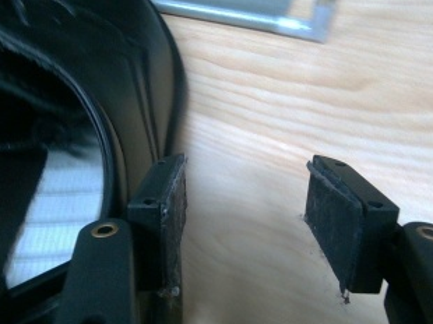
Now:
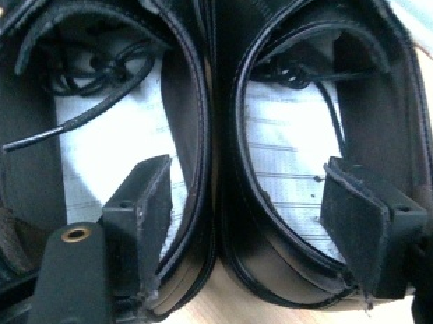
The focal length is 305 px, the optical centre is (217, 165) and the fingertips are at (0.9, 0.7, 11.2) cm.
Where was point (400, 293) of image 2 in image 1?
[164, 275]
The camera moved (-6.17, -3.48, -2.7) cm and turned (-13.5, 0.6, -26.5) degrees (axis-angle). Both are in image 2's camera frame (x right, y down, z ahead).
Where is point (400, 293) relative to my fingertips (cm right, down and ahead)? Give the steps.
Match in image 1: (164, 275)
Lens distortion: small
Without the rotation = (164, 275) rotated by (13.5, -0.6, 26.5) degrees = (137, 168)
Disparity in x = 137 − 400 = -263 px
Pixels from centre = 137 − 217 = -80 px
Depth = (focal length × move right − pixels from centre × move ahead) ÷ disparity = (305 × (-6.17) − (-80) × (-2.7)) ÷ (-263) = (-1881.85 − 216) ÷ (-263) = -2097.85 ÷ (-263) = 8.0 cm
Right of the camera = (x − centre x) × depth ÷ focal length = (400 − 217) × 8.0 ÷ 305 = 4.8 cm
Down from the camera = (y − centre y) × depth ÷ focal length = (293 − 165) × 8.0 ÷ 305 = 3.4 cm
Offset = (right, down, depth) − fingertips = (4.8, 3.4, 8.0) − (0.9, 0.7, 11.2) = (3.9, 2.7, -3.2) cm
If I closed now, would that point be between the fingertips? maybe
